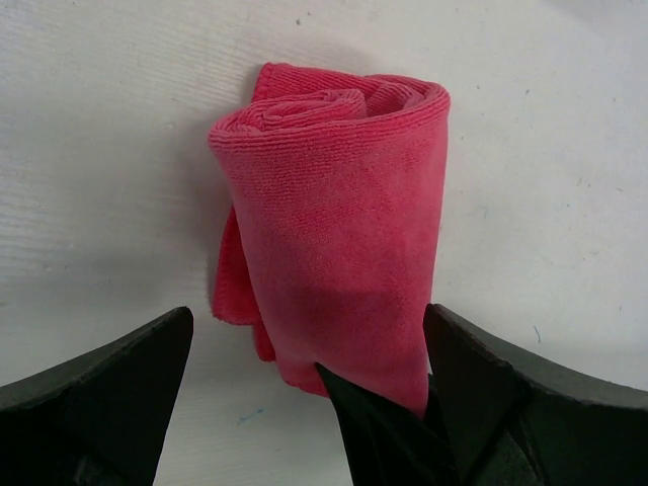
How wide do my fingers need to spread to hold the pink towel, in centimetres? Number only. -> 9.5
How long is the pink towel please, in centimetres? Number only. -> 15.5
